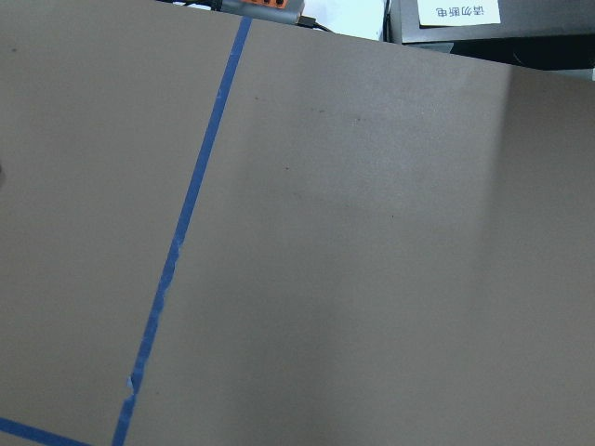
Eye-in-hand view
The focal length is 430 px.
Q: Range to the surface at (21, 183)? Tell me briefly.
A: Looks like 39.2 centimetres.
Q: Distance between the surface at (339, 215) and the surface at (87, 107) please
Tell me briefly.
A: Roughly 25.6 centimetres.
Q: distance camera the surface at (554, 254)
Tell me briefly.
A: About 35.4 centimetres.
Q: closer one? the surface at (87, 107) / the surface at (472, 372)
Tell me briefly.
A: Closer: the surface at (472, 372)
